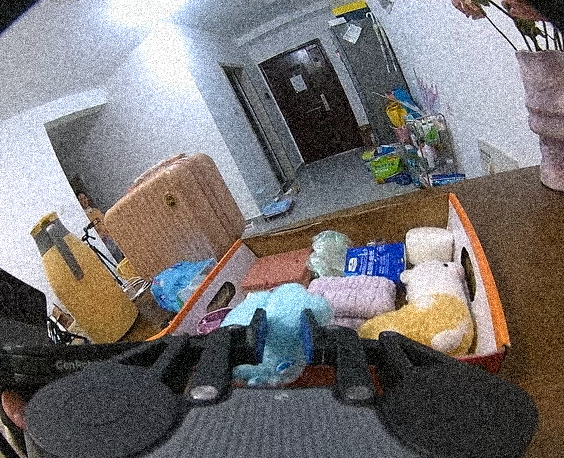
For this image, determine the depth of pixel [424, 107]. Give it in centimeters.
176.4 cm

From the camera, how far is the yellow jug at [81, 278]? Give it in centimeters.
40.3 cm

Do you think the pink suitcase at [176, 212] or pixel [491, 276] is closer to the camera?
pixel [491, 276]

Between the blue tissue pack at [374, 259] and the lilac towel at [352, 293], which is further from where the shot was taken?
the blue tissue pack

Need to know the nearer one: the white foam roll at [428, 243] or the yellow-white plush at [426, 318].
the yellow-white plush

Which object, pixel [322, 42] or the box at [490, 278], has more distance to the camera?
pixel [322, 42]

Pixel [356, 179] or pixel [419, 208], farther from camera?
pixel [356, 179]

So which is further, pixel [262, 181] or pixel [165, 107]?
pixel [262, 181]

